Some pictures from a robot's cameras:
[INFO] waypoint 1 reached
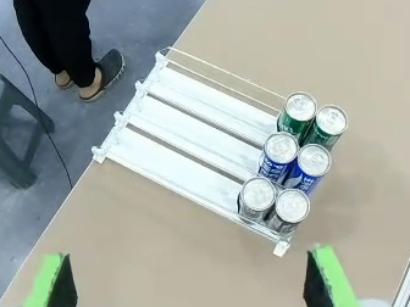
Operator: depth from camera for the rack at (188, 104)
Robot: 82.6cm.
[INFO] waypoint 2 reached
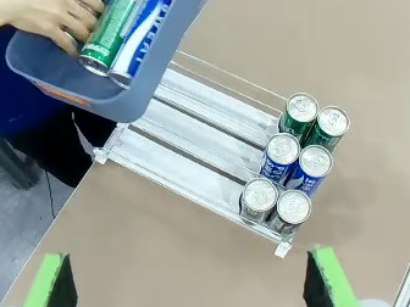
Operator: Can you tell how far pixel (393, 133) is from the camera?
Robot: 81.3cm.
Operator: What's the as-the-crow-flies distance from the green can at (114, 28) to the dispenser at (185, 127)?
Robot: 28.7cm.
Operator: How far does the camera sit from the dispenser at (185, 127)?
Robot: 81.2cm.
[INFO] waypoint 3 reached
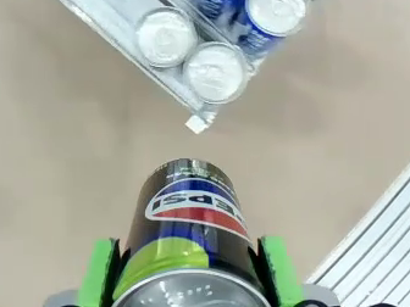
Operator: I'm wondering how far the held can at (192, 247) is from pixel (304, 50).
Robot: 40.7cm.
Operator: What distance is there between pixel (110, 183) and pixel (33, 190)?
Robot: 9.4cm.
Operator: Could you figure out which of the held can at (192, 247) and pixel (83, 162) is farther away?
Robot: Pixel (83, 162).
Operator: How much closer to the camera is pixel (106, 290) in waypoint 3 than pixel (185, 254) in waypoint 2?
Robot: 61.0cm.
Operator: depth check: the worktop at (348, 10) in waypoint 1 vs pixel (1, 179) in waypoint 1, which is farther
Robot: Pixel (1, 179) in waypoint 1.
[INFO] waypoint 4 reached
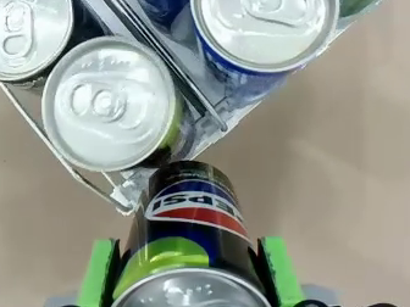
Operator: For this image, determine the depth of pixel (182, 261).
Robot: 11.3cm.
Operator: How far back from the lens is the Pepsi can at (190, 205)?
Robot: 14.9cm.
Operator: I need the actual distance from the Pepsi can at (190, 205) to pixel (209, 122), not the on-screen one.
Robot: 13.9cm.
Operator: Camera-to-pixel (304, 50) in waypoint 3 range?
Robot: 48.3cm.
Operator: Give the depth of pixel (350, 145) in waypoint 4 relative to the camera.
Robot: 28.9cm.
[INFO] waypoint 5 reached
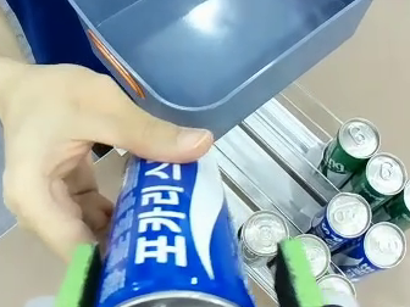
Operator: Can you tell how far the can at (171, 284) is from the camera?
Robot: 10.9cm.
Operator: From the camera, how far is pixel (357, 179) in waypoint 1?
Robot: 77.8cm.
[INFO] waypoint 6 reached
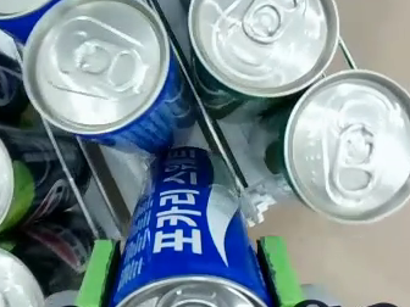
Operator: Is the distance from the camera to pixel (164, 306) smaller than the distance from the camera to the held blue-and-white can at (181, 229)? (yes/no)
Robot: Yes.
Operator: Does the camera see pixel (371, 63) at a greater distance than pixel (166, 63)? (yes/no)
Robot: Yes.
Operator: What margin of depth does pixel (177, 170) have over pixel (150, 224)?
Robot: 4.0cm.
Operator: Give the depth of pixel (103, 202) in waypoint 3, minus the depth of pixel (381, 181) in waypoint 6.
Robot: 34.7cm.
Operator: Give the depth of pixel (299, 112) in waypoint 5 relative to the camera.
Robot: 66.1cm.
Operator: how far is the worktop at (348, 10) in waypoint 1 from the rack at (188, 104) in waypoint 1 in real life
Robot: 43.4cm.
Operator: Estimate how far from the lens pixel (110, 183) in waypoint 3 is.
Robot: 49.0cm.
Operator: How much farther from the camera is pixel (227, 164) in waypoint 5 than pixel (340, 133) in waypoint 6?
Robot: 48.4cm.
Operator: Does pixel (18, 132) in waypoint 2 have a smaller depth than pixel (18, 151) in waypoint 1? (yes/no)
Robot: Yes.
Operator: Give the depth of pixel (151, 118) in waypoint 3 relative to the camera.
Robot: 48.4cm.
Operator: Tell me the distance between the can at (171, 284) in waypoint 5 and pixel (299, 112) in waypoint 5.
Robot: 58.0cm.
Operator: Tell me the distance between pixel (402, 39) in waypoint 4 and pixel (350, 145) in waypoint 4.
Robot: 8.6cm.
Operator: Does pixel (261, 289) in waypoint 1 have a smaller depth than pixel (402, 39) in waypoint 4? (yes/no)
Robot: No.
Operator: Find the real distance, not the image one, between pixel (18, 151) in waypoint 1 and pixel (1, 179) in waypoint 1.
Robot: 14.0cm.
